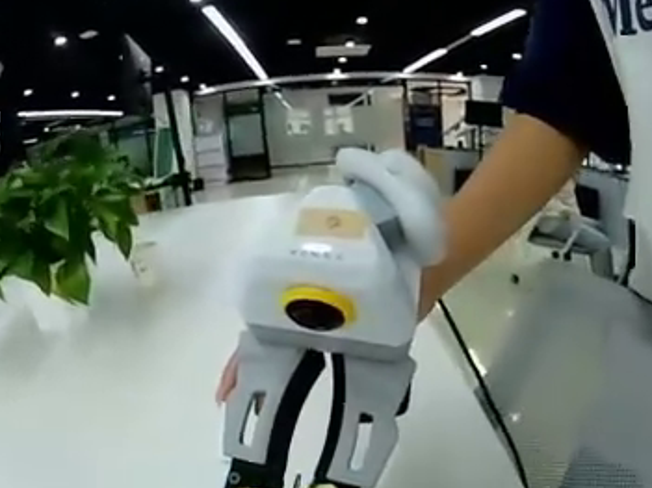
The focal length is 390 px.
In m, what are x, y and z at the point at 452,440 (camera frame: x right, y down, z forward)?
(0.123, 0.176, 0.317)

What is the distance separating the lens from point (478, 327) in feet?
6.947

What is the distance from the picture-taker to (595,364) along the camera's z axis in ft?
0.905

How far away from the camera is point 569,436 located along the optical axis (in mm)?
270

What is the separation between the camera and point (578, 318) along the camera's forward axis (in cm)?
30.5

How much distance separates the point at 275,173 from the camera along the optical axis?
5871mm

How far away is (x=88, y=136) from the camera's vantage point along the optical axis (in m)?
0.582

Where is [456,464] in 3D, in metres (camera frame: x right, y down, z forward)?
(0.119, 0.185, 0.288)

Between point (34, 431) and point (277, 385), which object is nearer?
point (277, 385)

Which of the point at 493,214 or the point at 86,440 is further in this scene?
the point at 86,440

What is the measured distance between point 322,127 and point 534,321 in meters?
5.845

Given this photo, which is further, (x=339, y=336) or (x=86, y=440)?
(x=86, y=440)

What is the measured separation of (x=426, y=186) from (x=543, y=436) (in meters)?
0.289

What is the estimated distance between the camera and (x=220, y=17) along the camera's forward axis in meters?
3.716

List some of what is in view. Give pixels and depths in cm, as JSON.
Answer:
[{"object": "long white tabletop", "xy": [112, 409], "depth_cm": 37.2}, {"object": "leafy green potted plant", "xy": [49, 231], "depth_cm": 48.7}]

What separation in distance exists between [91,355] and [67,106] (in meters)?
5.202

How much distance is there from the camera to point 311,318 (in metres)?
0.147
